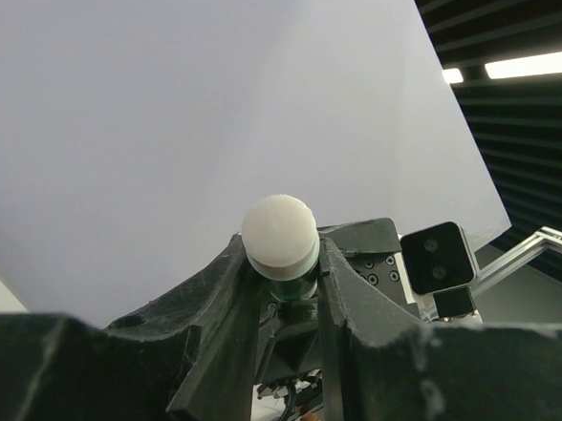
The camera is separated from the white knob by 102 mm.
